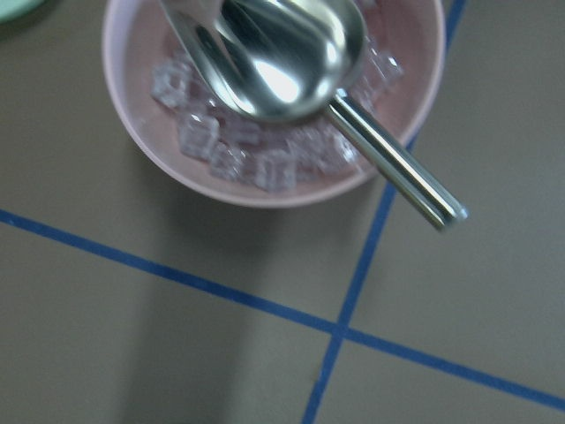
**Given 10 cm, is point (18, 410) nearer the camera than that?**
No.

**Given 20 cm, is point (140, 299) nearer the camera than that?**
No.

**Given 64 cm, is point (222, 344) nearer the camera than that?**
Yes.

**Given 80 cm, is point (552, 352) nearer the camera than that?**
Yes.

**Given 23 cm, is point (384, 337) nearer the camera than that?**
No.

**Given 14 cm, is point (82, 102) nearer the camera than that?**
No.

